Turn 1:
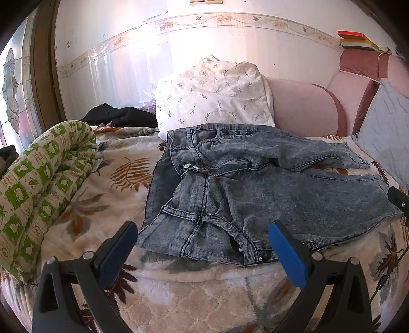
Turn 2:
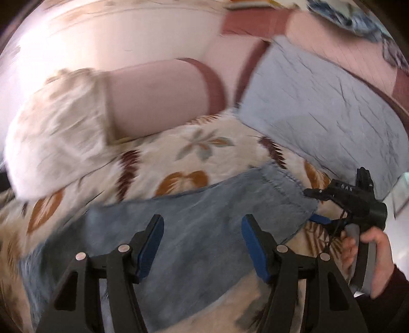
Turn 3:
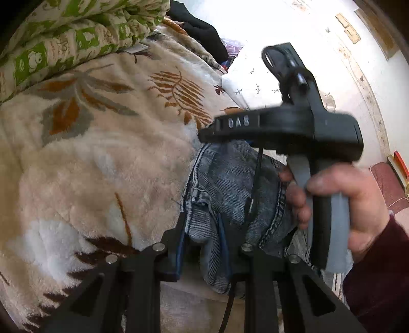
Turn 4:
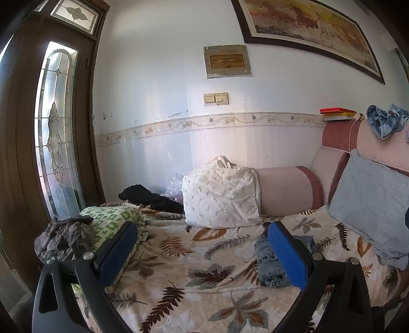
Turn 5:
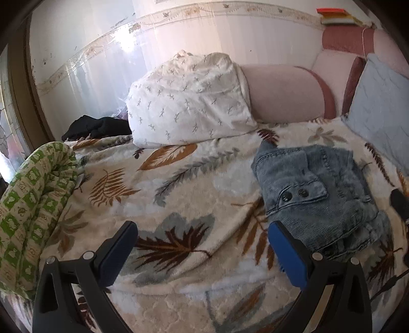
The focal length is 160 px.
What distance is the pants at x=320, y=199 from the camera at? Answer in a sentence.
That's 15.1 centimetres.
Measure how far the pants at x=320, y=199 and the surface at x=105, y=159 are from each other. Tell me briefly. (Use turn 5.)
Around 53.8 centimetres, point to point.
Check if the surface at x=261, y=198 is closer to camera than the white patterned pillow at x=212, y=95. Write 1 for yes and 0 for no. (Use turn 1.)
1
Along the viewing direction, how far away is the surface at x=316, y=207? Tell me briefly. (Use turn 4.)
Around 73.1 centimetres.
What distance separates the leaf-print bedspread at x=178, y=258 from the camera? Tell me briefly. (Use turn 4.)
Approximately 52.3 centimetres.
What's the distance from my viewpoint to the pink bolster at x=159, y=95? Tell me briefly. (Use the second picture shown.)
42.3 centimetres.
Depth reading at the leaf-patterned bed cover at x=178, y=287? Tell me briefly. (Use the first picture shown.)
Roughly 14.6 centimetres.
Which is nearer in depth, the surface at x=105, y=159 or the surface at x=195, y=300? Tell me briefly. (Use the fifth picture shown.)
The surface at x=195, y=300, it seems.
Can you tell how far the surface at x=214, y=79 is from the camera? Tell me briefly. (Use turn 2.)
52.6 centimetres from the camera.
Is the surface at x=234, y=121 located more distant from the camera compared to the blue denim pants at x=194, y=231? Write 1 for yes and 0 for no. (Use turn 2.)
1
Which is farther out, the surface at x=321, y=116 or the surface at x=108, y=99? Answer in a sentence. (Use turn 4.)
I'd go with the surface at x=108, y=99.
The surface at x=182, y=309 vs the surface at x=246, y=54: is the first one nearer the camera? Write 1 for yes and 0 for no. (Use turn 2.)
1
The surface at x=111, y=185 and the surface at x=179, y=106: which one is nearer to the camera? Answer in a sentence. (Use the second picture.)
The closer one is the surface at x=111, y=185.
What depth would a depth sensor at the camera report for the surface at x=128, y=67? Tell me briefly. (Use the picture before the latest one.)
Roughly 96.6 centimetres from the viewpoint.
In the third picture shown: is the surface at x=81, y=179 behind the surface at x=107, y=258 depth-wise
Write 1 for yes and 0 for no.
1
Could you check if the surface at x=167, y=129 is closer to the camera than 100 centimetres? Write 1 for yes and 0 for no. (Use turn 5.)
1
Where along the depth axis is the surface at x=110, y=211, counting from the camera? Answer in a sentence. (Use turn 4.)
I'd say 55.7 centimetres.
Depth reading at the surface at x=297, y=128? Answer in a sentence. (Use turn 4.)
I'd say 93.0 centimetres.
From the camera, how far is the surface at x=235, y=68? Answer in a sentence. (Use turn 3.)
The depth is 31.4 centimetres.
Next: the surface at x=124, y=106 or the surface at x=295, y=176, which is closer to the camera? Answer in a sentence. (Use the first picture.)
It's the surface at x=295, y=176.
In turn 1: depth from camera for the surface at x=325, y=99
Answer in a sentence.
That's 45.2 centimetres.
